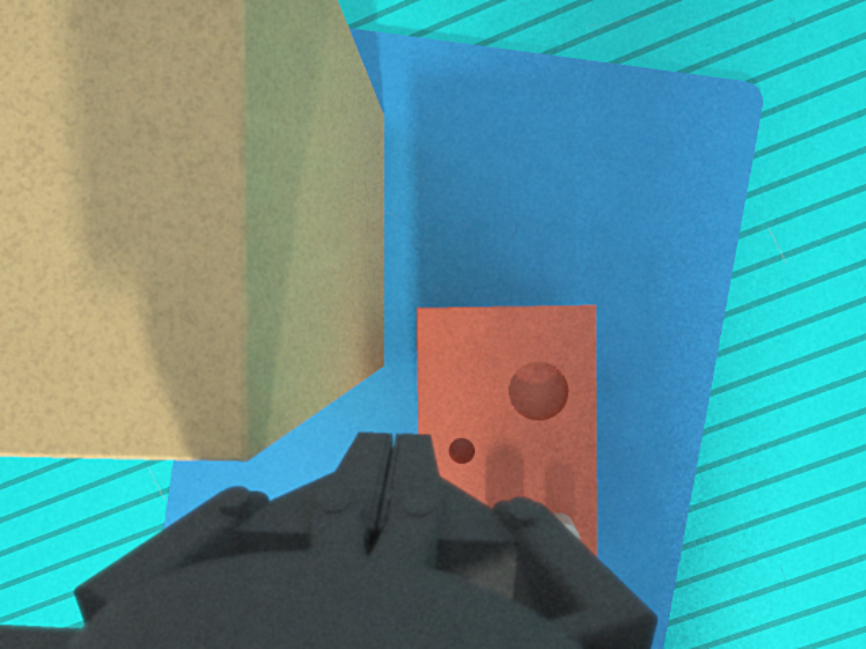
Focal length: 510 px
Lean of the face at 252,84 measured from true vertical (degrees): 0
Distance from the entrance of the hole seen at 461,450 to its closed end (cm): 0.7
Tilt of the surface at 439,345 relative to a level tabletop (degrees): 0
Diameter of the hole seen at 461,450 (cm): 0.9
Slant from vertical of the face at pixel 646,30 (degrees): 90
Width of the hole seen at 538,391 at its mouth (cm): 2.1
